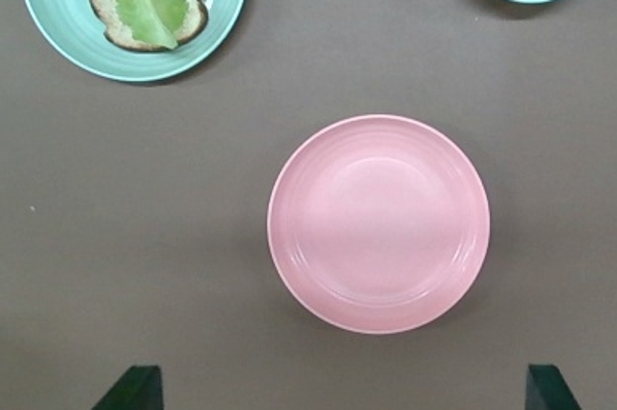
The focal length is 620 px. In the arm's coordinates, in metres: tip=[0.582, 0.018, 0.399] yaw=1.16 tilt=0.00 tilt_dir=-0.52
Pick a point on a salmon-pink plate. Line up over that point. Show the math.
Salmon-pink plate: at (377, 221)
Going straight down, the gripper lands at: (374, 174)
Error right in the picture ≈ 0.001 m
Error up in the picture ≈ -0.043 m
Picture right, in the arm's axes = (cos(yaw), sin(yaw)) = (cos(1.16), sin(1.16)) = (0.399, 0.917)
Picture up, in the arm's axes = (-sin(yaw), cos(yaw)) = (-0.917, 0.399)
Move = error right × picture right + error up × picture up = 0.001 × (0.399, 0.917) + (-0.043) × (-0.917, 0.399) = (0.040, -0.016) m
New position = tip + move = (0.582, 0.018) + (0.040, -0.016) = (0.622, 0.002) m
Distance to move = √(0.040² + (-0.016)²) = 0.043 m
Lined up before the move (within 0.02 m)? 0.043 ≥ 0.02, so no
